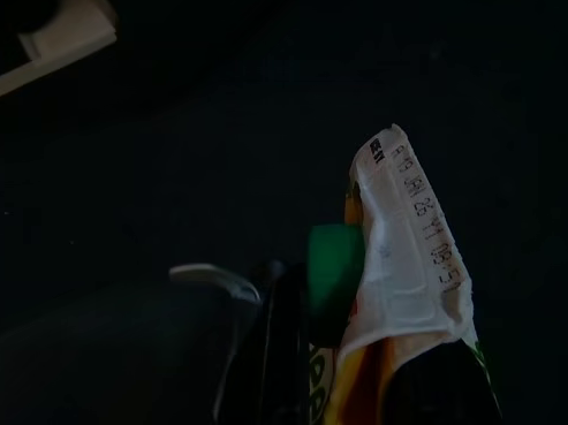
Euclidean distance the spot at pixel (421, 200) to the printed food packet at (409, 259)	0.7 inches
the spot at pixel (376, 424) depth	3.1 inches
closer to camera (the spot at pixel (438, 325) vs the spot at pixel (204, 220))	The spot at pixel (438, 325)
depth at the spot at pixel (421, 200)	3.8 inches
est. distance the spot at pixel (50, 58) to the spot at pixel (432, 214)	29.6 inches
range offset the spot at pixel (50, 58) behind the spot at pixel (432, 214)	23.8 inches
